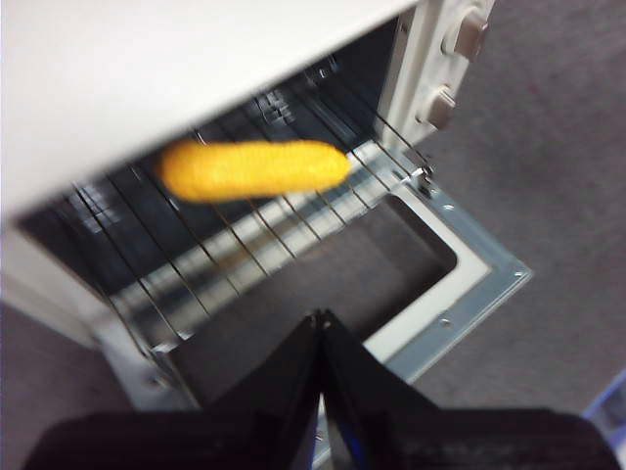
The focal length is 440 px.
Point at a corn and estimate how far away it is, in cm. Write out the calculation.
Pixel: (211, 171)
Endpoints: (156, 170), (348, 170)
Apparent span = 348 - 156 = 192 px
Physical span ≈ 12.7 cm
Depth = focal length · physical span / apparent span = 440 · 12.7 / 192 = 29.1 cm
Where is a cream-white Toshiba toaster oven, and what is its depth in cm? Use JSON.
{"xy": [250, 276], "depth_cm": 39.0}
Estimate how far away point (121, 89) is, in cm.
21.6
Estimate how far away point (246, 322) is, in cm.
37.1
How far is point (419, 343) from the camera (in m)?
0.33
